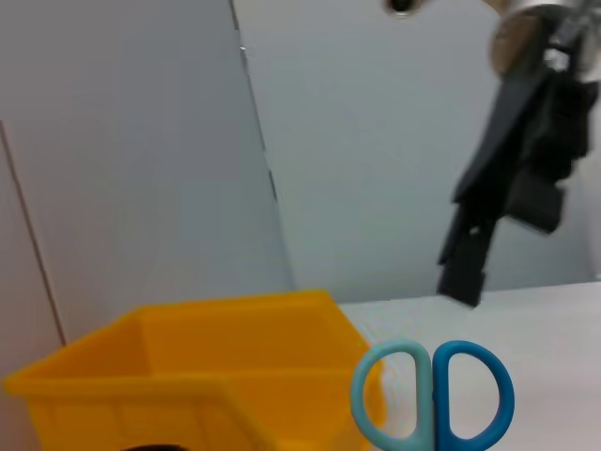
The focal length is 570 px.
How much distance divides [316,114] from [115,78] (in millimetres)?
307

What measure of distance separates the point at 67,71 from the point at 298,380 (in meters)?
0.33

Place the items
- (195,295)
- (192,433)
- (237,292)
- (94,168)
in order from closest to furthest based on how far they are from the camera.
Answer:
1. (192,433)
2. (94,168)
3. (195,295)
4. (237,292)

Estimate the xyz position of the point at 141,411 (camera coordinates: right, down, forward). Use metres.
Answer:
(-0.090, 0.109, 0.341)

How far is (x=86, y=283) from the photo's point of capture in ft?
1.62

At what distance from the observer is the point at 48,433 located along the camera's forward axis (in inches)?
15.27

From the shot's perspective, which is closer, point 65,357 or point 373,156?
point 65,357

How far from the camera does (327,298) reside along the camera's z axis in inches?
16.66

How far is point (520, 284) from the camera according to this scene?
2.552ft

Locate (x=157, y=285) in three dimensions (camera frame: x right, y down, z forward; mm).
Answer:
(-136, 58, 572)

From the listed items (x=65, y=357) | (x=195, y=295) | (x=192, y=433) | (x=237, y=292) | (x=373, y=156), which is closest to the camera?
(x=192, y=433)

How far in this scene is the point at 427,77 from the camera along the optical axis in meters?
0.75

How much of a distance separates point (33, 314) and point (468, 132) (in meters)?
0.56

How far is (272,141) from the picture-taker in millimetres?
808

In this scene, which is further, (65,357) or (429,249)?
(429,249)

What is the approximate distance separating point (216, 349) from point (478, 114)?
1.571 ft

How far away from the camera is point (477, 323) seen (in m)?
0.61

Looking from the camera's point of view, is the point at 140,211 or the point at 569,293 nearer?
the point at 140,211

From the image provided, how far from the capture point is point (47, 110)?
483mm

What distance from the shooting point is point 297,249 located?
0.83 metres

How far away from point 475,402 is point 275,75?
0.51 meters

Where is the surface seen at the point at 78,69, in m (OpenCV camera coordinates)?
(-0.194, -0.142, 0.520)

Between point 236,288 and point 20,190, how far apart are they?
0.31 metres
